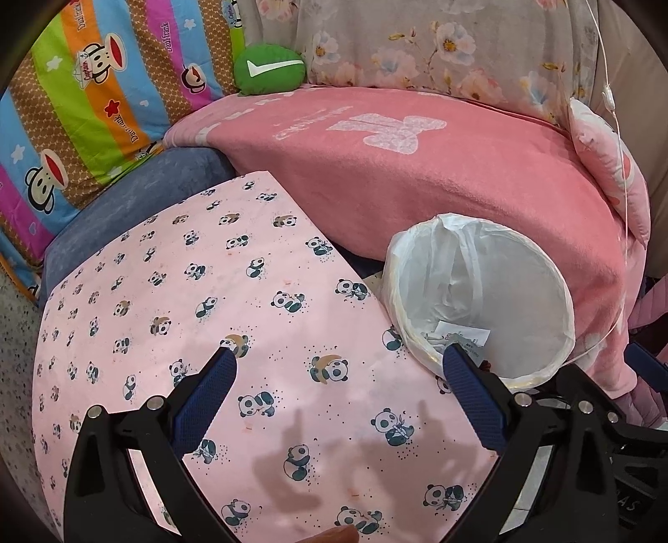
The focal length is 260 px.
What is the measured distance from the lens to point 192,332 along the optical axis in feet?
0.82

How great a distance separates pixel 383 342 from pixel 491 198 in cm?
28.2

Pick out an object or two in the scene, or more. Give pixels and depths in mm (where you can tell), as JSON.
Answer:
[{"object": "pink panda-print cloth", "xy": [188, 301], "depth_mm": 280}, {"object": "pink pillow", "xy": [609, 166]}, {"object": "white-lined waste bin", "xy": [479, 292], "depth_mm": 389}, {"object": "small green cushion", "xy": [269, 69], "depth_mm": 881}, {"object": "striped monkey-print quilt", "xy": [84, 104]}, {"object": "pink blanket", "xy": [417, 166], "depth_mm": 383}]

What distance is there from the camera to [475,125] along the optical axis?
1.715 feet

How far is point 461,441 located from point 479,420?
14.1 cm

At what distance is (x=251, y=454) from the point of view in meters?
0.17

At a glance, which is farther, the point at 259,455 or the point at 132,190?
the point at 132,190

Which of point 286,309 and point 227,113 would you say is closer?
point 286,309

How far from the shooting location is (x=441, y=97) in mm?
719

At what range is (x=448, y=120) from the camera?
1.782 ft

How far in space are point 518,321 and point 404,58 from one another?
0.98 m

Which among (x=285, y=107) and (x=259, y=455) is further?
(x=285, y=107)

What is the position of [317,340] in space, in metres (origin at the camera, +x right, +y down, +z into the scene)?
(-0.022, 0.064, 0.242)

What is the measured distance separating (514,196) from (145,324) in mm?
565

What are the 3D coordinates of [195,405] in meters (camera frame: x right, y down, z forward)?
(-0.050, 0.046, 0.071)

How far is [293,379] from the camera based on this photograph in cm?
21.8

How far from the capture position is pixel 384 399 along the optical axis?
7.87 inches

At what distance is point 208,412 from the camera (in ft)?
0.26
